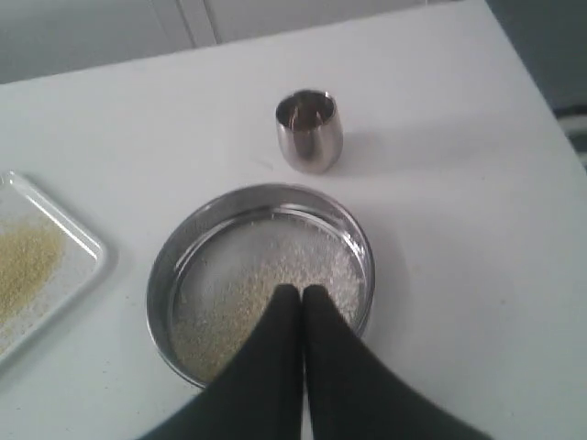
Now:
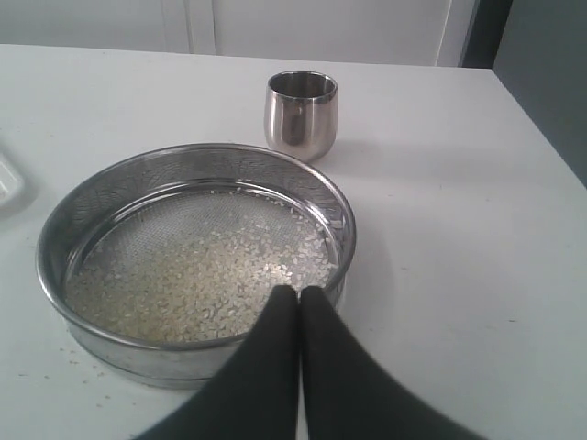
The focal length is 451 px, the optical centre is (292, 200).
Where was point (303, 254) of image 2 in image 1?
[335, 273]
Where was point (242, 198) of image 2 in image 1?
[278, 224]
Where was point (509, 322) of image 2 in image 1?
[504, 304]
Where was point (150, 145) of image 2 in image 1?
[188, 179]
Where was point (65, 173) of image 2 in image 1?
[131, 227]
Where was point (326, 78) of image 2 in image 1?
[326, 95]
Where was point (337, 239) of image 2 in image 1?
[360, 257]
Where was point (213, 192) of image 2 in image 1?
[253, 223]
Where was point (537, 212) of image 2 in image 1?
[527, 184]
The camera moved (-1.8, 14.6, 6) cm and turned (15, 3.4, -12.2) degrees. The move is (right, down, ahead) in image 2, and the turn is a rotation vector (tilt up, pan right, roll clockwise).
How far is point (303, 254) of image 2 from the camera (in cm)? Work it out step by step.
Same point in image 1: (335, 273)
Lens distortion: small
Without the rotation = (335, 273) rotated by (-15, -3.4, 12.2) degrees = (280, 407)
Shift in y = 407 - 254 = 153 px
Pixels from centre = 407 - 200 = 207 px
Depth = (focal length * move down - pixels from centre * move ahead) / shift = (451 * 14.6 - 207 * 6) / 153 = (6584.6 - 1242) / 153 = 5342.6 / 153 = 34.9 cm
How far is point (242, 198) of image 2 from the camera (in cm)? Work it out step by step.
Same point in image 1: (278, 224)
Lens distortion: small
Without the rotation = (278, 224) rotated by (-15, -3.4, 12.2) degrees = (232, 340)
Shift in y = 340 - 198 = 142 px
Pixels from centre = 340 - 200 = 140 px
Depth = (focal length * move down - pixels from centre * move ahead) / shift = (451 * 14.6 - 140 * 6) / 142 = (6584.6 - 840) / 142 = 5744.6 / 142 = 40.5 cm
